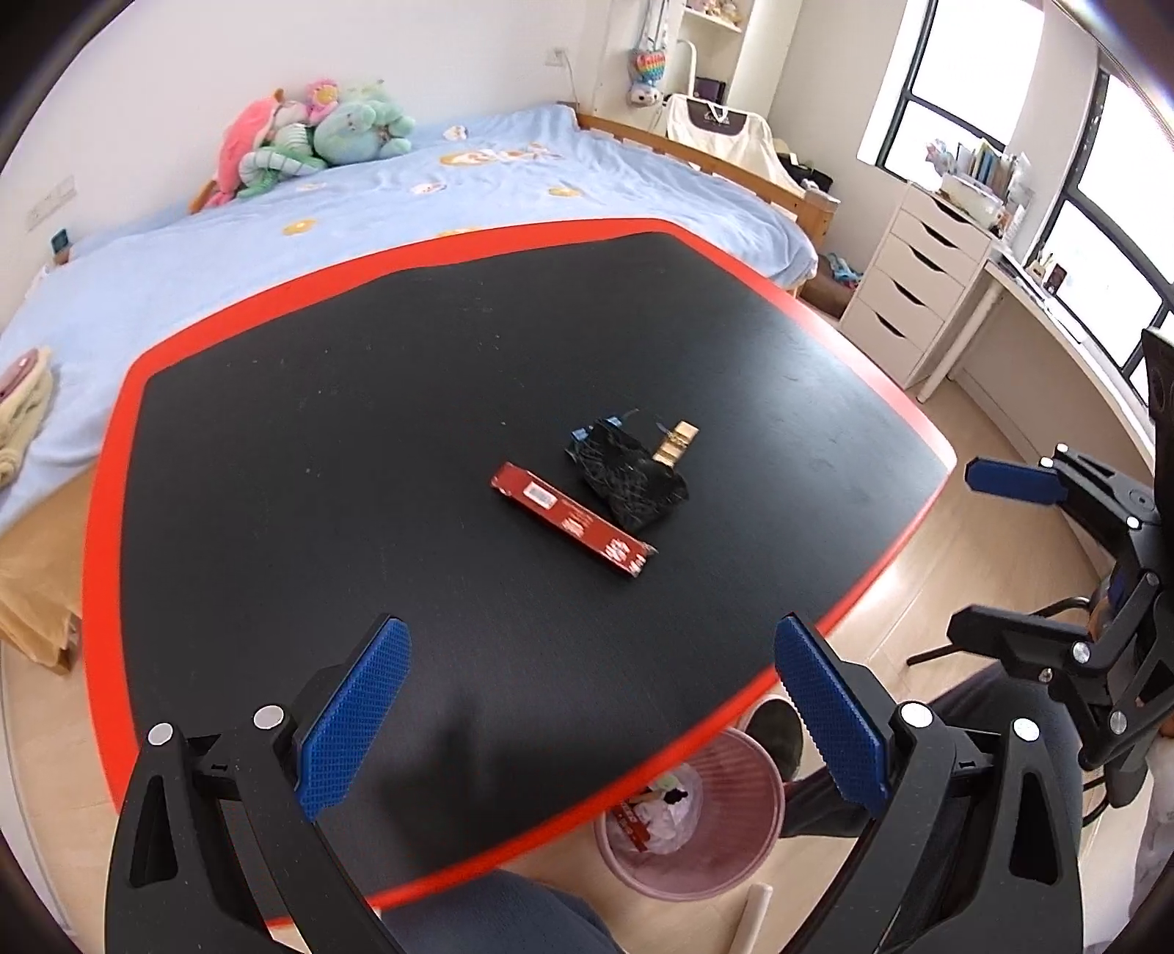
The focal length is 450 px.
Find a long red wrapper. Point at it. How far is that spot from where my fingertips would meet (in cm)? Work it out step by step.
Where the fingertips would meet: at (591, 615), depth ~ 13.1 cm
Long red wrapper: at (571, 528), depth ~ 22.7 cm
Forward = object depth - fingertip depth = 22.7 - 13.1 = 9.6 cm
Right of the fingertips ~ -1.1 cm
Down from the fingertips ~ -1.9 cm
Total distance = sqrt(forward**2 + right**2 + down**2) = sqrt(9.6**2 + (-1.1)**2 + (-1.9)**2) = 9.8 cm
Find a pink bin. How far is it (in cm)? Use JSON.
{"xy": [690, 815], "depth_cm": 51.7}
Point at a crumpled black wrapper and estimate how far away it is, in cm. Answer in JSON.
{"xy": [630, 478], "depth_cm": 23.4}
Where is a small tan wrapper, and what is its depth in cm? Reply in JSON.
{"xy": [676, 444], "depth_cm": 28.0}
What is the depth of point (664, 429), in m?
0.297
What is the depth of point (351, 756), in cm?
7.1
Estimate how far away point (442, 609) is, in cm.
20.6
